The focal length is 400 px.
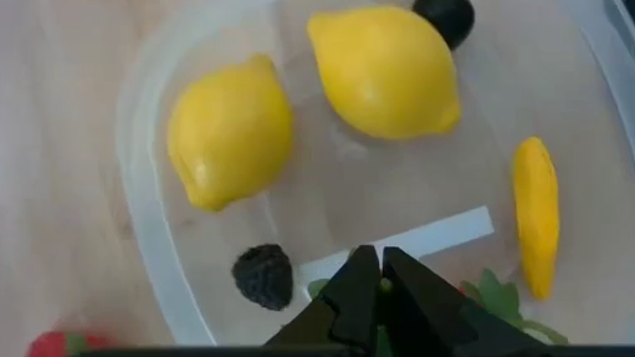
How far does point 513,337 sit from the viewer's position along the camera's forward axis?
0.189ft

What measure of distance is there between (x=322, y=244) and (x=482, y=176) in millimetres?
79

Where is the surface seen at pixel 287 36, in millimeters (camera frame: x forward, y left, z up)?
(184, 13, 64)

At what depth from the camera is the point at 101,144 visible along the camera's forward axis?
0.19m

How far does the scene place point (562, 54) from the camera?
6.94 inches

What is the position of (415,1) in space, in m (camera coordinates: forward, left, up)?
(0.147, -0.036, 0.064)

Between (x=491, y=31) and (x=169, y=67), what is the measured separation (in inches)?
5.76

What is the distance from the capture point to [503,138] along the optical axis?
177 millimetres

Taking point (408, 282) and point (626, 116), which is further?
point (626, 116)

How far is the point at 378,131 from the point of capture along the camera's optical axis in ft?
0.46

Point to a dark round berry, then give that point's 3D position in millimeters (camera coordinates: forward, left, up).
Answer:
(445, 16), at (140, -45, 57)

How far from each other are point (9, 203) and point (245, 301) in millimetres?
117

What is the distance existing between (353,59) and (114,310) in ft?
0.52

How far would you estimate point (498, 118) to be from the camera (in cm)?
17.7

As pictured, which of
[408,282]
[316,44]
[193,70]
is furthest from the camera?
[193,70]

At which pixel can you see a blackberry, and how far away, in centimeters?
[262,278], 16.1 centimeters

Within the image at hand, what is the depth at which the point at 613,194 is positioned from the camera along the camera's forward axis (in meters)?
0.17

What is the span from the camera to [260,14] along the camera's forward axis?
0.607 feet

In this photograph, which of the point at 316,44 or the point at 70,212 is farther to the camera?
the point at 70,212
